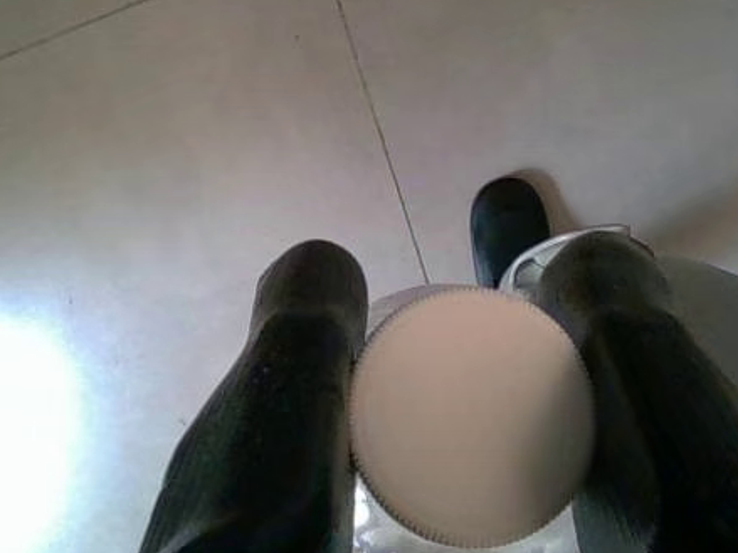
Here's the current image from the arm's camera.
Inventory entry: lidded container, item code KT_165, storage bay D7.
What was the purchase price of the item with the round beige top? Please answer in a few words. The photo cannot show that.
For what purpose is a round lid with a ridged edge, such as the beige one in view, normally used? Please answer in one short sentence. It is normally used to close a container.
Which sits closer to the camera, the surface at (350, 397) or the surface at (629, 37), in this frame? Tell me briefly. The surface at (350, 397), by the look of it.
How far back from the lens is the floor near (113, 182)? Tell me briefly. Maybe 68.6 centimeters.
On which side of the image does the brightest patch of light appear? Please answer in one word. Left
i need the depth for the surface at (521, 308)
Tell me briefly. Estimated at 8.0 centimeters.
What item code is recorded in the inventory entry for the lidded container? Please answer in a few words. Item code KT_165
